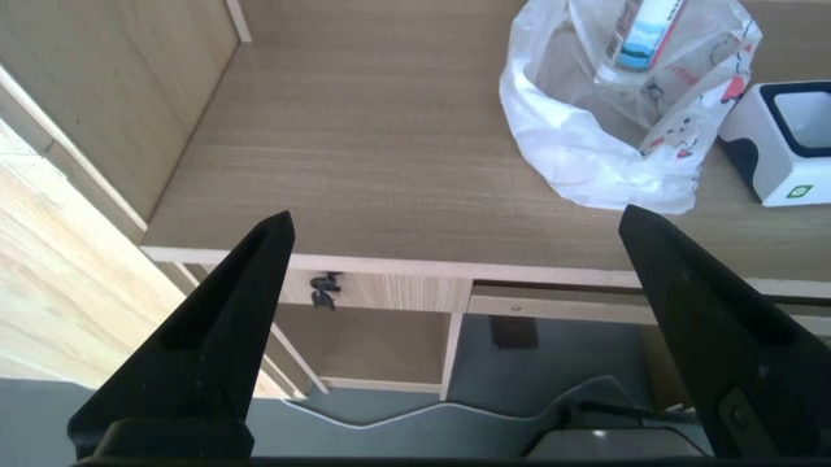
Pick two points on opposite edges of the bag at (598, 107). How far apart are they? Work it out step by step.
True span ≈ 22.8 cm
Opposite edges: (504, 107), (731, 107)
Span in the image = 731 - 504 = 227 px
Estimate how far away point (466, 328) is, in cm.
108.8
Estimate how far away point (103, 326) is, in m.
0.60
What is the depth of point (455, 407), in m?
0.99
